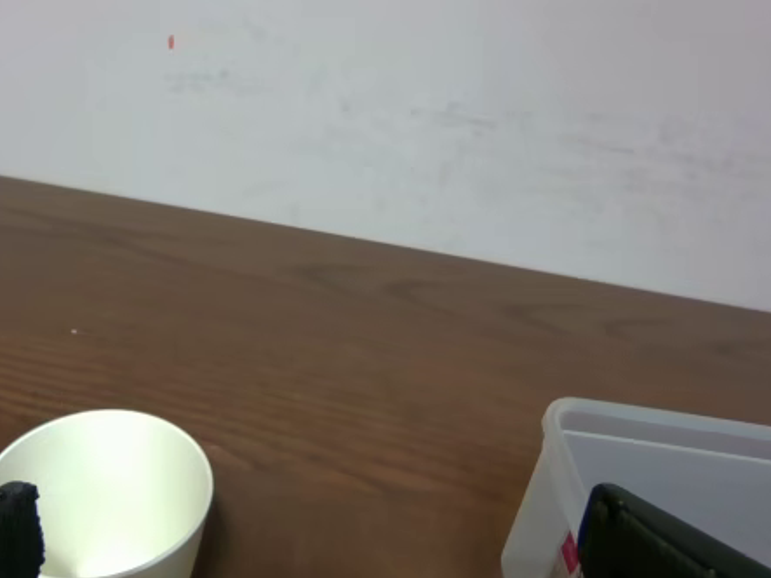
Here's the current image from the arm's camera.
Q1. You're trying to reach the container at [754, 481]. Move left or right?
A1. right

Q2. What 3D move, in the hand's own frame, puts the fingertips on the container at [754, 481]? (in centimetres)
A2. 22.4 to the right, 12.2 down, 14.3 forward

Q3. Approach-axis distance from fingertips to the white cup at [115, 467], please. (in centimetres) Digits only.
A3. 11.5

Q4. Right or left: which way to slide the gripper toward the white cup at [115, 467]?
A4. left

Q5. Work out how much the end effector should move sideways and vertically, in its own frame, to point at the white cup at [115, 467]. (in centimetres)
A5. 7.8 to the left, 8.9 down

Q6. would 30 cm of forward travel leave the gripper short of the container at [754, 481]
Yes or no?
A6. no

